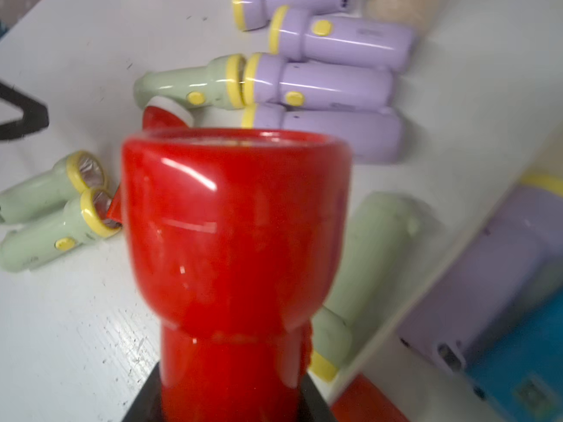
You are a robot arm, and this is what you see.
Estimate depth: the spot at pixel (146,85). Use a full sentence.
Answer:
The depth of the spot at pixel (146,85) is 27.7 cm.
How far into the scene is the spot at pixel (555,260), counting from the camera? Use a full sentence.
Answer:
From the viewpoint of this photo, the spot at pixel (555,260) is 20.1 cm away.
Estimate how far the spot at pixel (414,331) lies from the spot at pixel (128,112) in the physical scene. Use a full sentence.
Answer:
The direct distance between the spot at pixel (128,112) and the spot at pixel (414,331) works out to 33.5 cm.
What is the distance between the camera and the spot at pixel (113,278)? Use a full sentence.
Answer:
The spot at pixel (113,278) sits 24.9 cm from the camera.
